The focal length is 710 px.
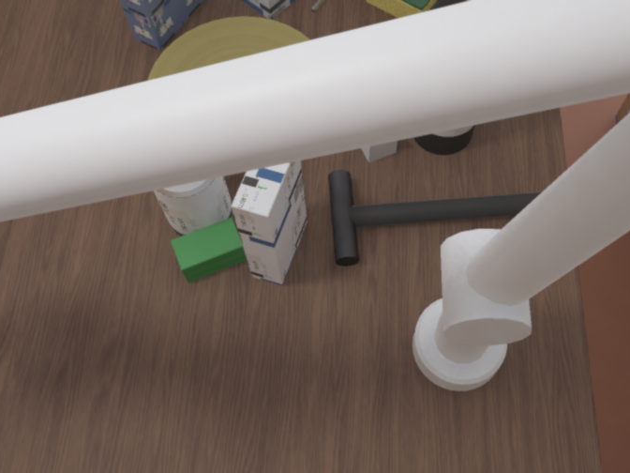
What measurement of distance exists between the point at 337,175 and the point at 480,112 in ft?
1.66

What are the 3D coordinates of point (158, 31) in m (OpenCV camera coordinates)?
(-0.198, -0.261, 0.914)

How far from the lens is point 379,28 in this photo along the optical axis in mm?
320

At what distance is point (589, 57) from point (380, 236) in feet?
1.73

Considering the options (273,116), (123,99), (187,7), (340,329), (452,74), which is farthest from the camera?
(187,7)

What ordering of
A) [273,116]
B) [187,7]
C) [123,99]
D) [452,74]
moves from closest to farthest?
[452,74] < [273,116] < [123,99] < [187,7]

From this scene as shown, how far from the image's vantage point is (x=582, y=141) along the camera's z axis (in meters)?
1.58

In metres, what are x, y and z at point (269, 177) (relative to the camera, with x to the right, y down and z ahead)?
(-0.042, -0.054, 0.656)

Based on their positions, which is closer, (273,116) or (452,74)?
(452,74)

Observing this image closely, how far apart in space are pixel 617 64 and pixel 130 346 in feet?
1.98

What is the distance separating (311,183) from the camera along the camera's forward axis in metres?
0.84

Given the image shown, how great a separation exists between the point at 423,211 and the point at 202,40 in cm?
37.4

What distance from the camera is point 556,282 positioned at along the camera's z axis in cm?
77.5

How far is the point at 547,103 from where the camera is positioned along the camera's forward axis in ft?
1.01

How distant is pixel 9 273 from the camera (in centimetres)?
80.6

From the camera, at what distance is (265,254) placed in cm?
72.1

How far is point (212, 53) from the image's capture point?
36.43 inches

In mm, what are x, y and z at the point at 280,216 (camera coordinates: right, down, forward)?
(-33, -19, 685)

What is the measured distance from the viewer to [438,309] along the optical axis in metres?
0.73

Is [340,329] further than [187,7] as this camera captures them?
No

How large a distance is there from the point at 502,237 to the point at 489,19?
246 mm

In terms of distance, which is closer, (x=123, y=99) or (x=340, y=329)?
(x=123, y=99)

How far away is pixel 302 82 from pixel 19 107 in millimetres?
696
